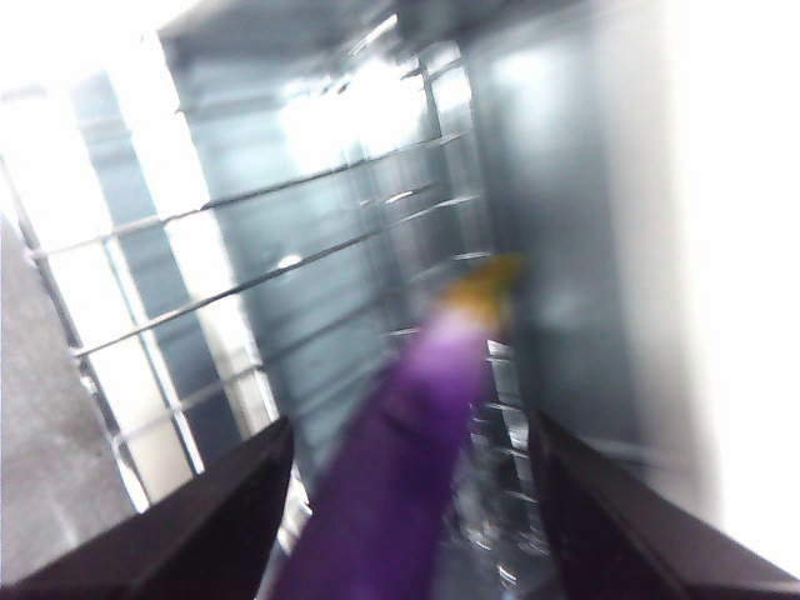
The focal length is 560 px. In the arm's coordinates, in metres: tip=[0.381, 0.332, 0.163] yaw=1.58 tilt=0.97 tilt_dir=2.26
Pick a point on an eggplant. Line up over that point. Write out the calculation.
Eggplant: at (400, 463)
Going straight down, the gripper lands at: (136, 416)
Error right in the image ≈ 0.031 m
Error up in the image ≈ -0.011 m
Image right, in the arm's axes = (cos(yaw), sin(yaw)) = (cos(1.58), sin(1.58)) = (-0.009, 1.000)
Image up, in the arm's axes = (-sin(yaw), cos(yaw)) = (-1.000, -0.009)
Move = error right * image right + error up * image up = 0.031 * (-0.009, 1.000) + (-0.011) * (-1.000, -0.009) = (0.011, 0.031) m
New position = tip + move = (0.381, 0.332) + (0.011, 0.031) = (0.392, 0.363) m
Distance to move = sqrt(0.011^2 + 0.031^2) = 0.033 m
Lined up before moving (within 0.02 m)? 0.033 >= 0.02, so no
